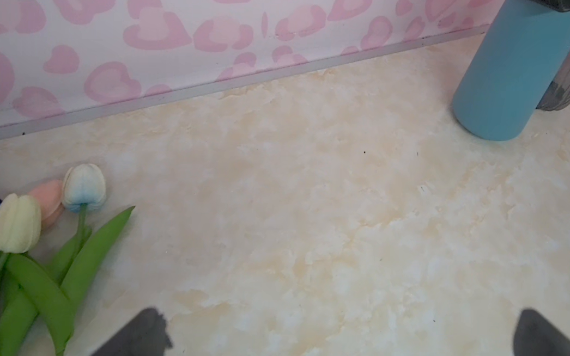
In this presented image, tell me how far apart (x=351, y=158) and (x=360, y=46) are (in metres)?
0.22

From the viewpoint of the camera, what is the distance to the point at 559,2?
0.28 metres

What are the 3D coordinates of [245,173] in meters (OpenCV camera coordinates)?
(-0.041, -0.007, 0.419)

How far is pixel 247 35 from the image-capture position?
471 millimetres

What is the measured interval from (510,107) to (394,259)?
0.23 metres

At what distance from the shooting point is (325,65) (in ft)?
1.73

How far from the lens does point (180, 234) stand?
381 millimetres

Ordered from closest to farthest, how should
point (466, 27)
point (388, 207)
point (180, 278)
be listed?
point (180, 278), point (388, 207), point (466, 27)

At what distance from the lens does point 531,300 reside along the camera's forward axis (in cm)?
35.8

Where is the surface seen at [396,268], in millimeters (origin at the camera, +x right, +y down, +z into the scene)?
(114, 83, 371)

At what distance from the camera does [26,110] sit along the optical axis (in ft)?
1.49

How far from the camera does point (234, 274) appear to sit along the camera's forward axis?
36.4cm

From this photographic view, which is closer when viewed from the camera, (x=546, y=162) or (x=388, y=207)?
(x=388, y=207)

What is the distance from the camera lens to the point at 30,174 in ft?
1.34

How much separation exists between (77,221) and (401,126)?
1.210 ft

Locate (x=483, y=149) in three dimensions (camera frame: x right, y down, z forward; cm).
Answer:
(26.2, -3.4, 45.2)

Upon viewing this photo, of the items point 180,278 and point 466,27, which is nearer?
point 180,278

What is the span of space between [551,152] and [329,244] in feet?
1.11

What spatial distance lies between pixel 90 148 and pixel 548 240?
515 millimetres

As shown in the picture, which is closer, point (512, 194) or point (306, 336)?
point (306, 336)

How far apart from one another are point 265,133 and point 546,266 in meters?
0.34

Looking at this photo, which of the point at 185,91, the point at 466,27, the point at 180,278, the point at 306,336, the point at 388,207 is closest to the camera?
the point at 306,336

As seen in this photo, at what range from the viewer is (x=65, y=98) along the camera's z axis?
45.7 cm
